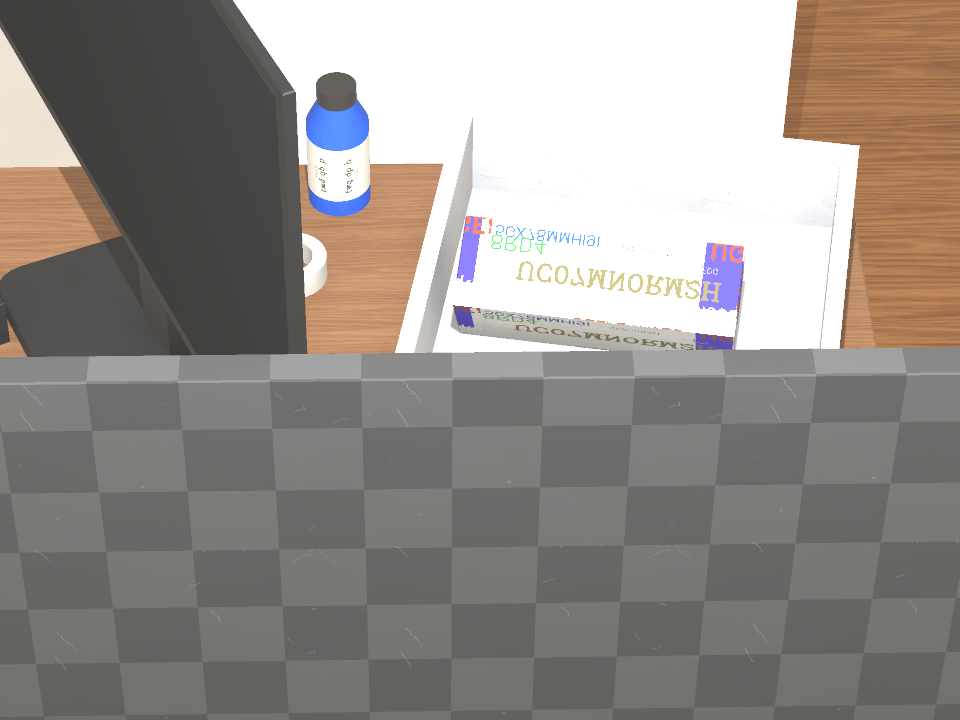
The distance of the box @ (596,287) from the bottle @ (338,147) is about 0.8 ft.
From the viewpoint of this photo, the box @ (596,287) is 6.7 ft away.
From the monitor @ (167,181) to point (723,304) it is 1.3 ft.
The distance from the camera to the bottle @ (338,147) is 7.1 ft.
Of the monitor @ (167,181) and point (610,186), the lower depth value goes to the monitor @ (167,181).
